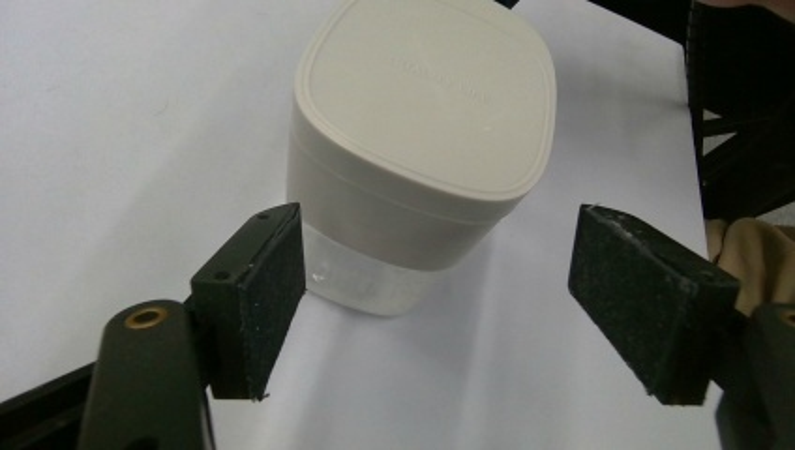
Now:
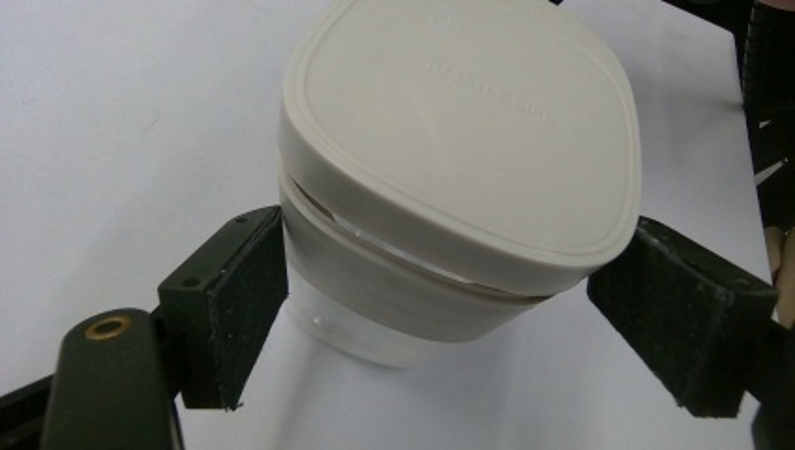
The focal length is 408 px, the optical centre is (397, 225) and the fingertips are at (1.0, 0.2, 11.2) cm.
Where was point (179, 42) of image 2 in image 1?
[185, 39]
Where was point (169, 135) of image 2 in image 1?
[179, 120]
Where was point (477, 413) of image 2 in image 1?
[450, 357]
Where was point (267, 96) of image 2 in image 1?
[265, 89]
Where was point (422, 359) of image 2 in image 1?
[407, 305]
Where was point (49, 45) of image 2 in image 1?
[69, 40]
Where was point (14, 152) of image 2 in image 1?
[39, 131]
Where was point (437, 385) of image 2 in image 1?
[416, 333]
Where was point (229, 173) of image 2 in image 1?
[235, 154]
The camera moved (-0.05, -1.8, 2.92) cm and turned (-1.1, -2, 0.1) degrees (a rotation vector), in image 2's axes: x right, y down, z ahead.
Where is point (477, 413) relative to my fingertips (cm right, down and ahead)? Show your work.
Match in image 1: (450, 357)
Lens distortion: small
Without the rotation = (450, 357) rotated by (1.1, 2, -0.1) degrees = (464, 349)
Disparity in y = 349 - 413 = -64 px
Pixels from centre = 349 - 225 = 124 px
Depth = (focal length * move down - pixels from centre * move ahead) / disparity = (408 * (-1.8) - 124 * 2.92) / (-64) = (-734.4 - 362.08) / (-64) = -1096.48 / (-64) = 17.1 cm
Right of the camera = (x - centre x) * depth / focal length = (477 - 397) * 17.1 / 408 = 3.4 cm
Down from the camera = (y - centre y) * depth / focal length = (413 - 225) * 17.1 / 408 = 7.9 cm
Offset = (right, down, depth) - fingertips = (3.4, 7.9, 17.1) - (1.0, 0.2, 11.2) = (2.4, 7.7, 5.9) cm
Between the fingers? no
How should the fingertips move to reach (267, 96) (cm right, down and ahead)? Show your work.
Match in image 1: (265, 89)
Lens distortion: small
Without the rotation = (265, 89) rotated by (1.1, 2, -0.1) degrees = (280, 82)
Disparity in y = 82 - 96 = -14 px
Pixels from centre = 82 - 225 = -143 px
Depth = (focal length * move down - pixels from centre * move ahead) / disparity = (408 * (-1.8) - (-143) * 2.92) / (-14) = (-734.4 - (-417.56)) / (-14) = -316.84 / (-14) = 22.6 cm
Right of the camera = (x - centre x) * depth / focal length = (267 - 397) * 22.6 / 408 = -7.2 cm
Down from the camera = (y - centre y) * depth / focal length = (96 - 225) * 22.6 / 408 = -7.1 cm
Offset = (right, down, depth) - fingertips = (-7.2, -7.1, 22.6) - (1.0, 0.2, 11.2) = (-8.2, -7.3, 11.4) cm
Between the fingers? no
